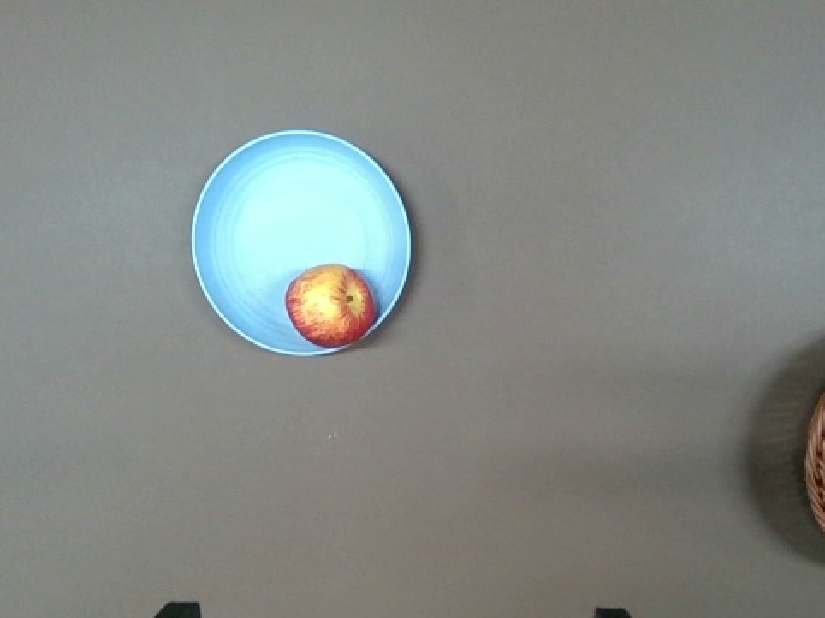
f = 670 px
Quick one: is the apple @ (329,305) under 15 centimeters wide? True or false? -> True
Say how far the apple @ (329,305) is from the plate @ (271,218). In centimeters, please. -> 11.3 centimeters
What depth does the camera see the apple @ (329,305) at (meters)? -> 0.571 meters
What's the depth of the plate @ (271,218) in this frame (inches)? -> 24.1 inches
